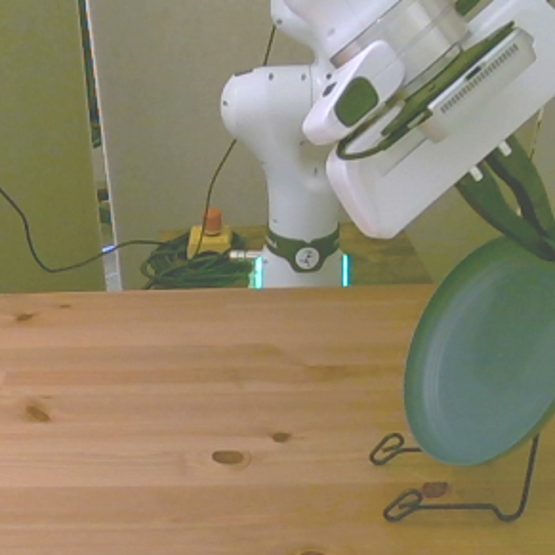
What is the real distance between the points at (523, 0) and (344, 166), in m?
0.166
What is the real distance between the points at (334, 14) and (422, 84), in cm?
7.6
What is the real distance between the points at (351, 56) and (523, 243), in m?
0.195
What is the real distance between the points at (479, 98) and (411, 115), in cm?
5.1
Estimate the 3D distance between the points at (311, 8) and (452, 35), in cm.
9.4
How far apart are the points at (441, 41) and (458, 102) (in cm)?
5.2
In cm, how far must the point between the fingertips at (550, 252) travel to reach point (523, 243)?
2.5
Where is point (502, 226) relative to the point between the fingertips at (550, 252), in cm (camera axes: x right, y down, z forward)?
-3.9, -1.9, -0.7
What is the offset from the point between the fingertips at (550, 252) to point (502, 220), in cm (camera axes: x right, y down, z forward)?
-4.4, -2.2, -1.9
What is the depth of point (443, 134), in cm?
52.8
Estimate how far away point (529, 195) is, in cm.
55.0
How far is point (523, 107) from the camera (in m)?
0.529
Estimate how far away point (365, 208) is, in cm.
53.0
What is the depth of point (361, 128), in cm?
50.8
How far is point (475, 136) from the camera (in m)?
0.530
